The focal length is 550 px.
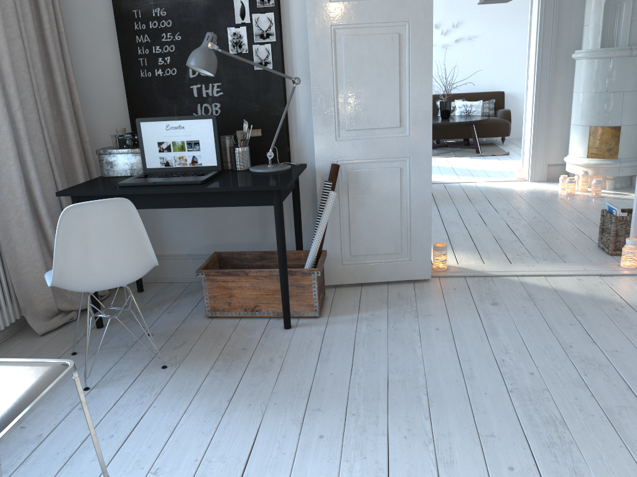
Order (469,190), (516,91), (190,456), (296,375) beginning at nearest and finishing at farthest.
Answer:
(190,456), (296,375), (469,190), (516,91)

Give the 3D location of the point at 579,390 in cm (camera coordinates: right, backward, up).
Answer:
(103, -217, -56)

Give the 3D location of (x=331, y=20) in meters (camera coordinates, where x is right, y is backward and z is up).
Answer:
(0.07, -2.90, 1.20)

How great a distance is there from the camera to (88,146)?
10.8 feet

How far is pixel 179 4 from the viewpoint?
306cm

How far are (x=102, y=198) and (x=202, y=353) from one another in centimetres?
92

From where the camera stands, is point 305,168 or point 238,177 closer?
point 238,177

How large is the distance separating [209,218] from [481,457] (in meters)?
2.25

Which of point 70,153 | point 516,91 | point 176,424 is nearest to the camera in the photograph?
point 176,424

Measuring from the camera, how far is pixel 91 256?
7.30ft

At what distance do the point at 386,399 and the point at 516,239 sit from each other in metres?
2.37

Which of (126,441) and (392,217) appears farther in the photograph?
(392,217)

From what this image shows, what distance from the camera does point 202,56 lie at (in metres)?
2.67

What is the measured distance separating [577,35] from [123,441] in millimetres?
5730

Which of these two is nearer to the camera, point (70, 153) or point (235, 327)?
point (235, 327)

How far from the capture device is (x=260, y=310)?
2969 mm

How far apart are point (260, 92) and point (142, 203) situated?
0.96 m

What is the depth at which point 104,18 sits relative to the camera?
3192mm

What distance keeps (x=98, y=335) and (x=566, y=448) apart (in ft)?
7.40

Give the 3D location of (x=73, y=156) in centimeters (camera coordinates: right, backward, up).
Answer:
(-139, -312, 52)

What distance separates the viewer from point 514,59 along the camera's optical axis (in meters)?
9.42

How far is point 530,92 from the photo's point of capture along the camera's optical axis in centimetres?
594

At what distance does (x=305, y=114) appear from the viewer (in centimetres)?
322
